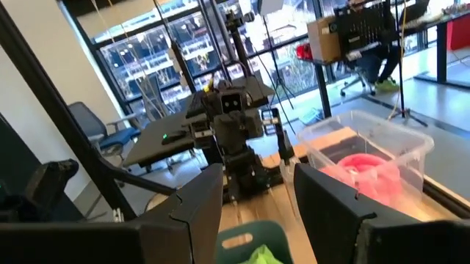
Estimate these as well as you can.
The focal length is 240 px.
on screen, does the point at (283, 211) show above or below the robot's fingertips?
below
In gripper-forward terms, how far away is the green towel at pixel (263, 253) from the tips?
20.1cm
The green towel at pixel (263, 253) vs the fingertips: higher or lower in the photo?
lower
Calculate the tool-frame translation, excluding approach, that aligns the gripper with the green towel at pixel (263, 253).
2.8cm to the right, 27.2cm down
